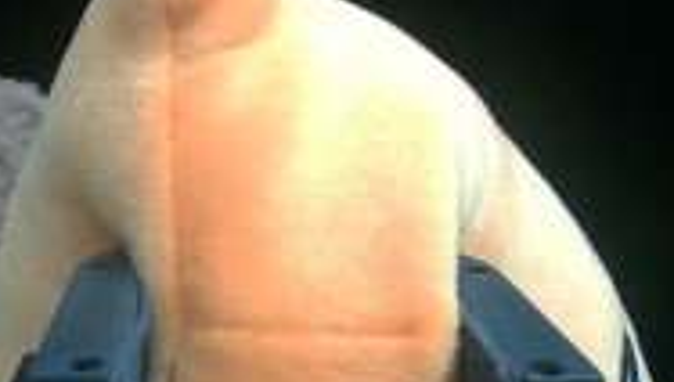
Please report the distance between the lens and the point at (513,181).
That's 136 millimeters.
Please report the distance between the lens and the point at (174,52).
That's 98 millimeters.
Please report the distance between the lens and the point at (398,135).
That's 101 millimeters.
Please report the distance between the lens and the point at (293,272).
That's 90 millimeters.
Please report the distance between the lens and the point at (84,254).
That's 102 millimeters.
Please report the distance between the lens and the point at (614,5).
That's 1135 millimeters.
